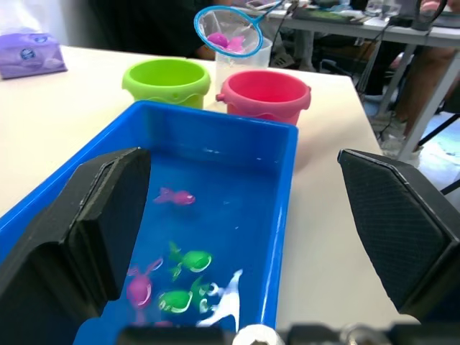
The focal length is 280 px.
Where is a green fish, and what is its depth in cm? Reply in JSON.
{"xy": [195, 260], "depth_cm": 24.2}
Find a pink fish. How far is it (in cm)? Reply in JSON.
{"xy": [181, 198], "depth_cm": 31.0}
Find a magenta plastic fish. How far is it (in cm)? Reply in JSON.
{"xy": [139, 287], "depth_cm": 22.1}
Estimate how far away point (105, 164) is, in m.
0.072
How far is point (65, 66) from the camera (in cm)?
61.7
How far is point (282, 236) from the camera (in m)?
0.203
